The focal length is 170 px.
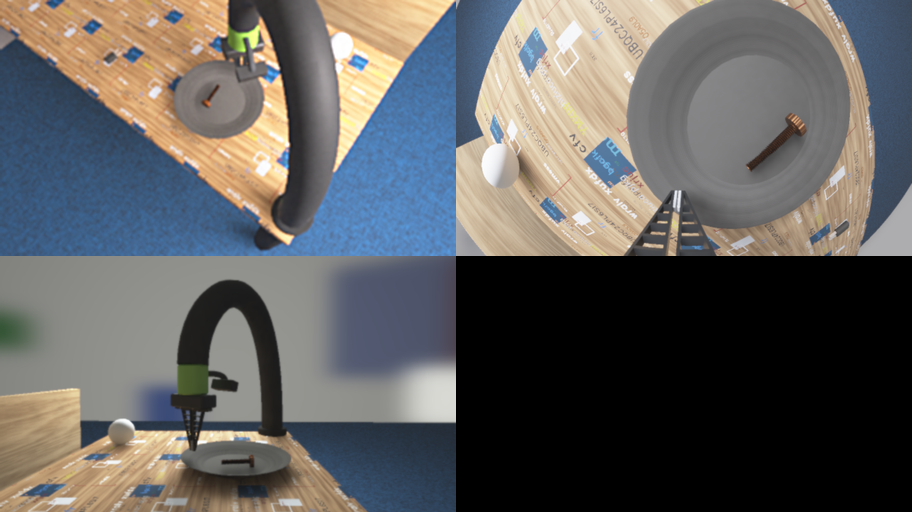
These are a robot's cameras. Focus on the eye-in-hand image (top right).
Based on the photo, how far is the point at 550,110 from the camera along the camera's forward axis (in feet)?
0.505

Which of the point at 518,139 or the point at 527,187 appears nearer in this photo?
the point at 518,139

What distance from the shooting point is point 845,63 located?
0.423 ft

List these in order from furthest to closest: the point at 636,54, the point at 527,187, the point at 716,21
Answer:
1. the point at 527,187
2. the point at 636,54
3. the point at 716,21

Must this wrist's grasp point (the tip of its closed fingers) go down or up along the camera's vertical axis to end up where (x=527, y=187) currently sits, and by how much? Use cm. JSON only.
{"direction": "down", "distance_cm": 4.5}

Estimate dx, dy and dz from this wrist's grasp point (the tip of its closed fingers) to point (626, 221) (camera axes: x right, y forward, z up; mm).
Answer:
(-70, 53, -67)

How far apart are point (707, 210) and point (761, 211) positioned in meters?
0.063

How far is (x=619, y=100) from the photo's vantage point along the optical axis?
0.492 ft

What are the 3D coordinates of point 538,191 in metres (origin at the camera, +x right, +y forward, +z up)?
(-0.232, 0.191, -0.102)

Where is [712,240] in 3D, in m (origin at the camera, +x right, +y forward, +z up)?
(0.040, 0.199, -0.154)

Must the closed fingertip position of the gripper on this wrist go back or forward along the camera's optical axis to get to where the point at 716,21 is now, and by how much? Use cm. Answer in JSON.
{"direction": "back", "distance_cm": 2.6}

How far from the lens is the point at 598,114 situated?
0.505 feet

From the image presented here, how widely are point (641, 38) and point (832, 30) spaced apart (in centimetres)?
20.7

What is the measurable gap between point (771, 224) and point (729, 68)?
211 mm

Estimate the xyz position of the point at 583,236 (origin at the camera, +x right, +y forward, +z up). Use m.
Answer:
(-0.168, 0.212, -0.182)

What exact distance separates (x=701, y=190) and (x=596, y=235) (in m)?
0.191

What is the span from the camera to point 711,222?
0.160m

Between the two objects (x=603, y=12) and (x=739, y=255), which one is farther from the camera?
(x=739, y=255)

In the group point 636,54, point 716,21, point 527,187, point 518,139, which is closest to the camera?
point 716,21

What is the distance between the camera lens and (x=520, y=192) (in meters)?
0.197

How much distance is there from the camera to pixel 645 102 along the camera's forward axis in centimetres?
13.1

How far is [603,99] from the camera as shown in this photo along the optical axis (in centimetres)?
15.0

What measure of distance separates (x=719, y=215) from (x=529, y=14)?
0.336 m

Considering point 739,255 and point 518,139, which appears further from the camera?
point 739,255

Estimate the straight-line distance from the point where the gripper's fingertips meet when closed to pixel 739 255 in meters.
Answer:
0.188

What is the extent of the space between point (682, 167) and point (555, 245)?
17.11 inches

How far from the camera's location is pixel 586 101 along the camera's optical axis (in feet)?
0.494
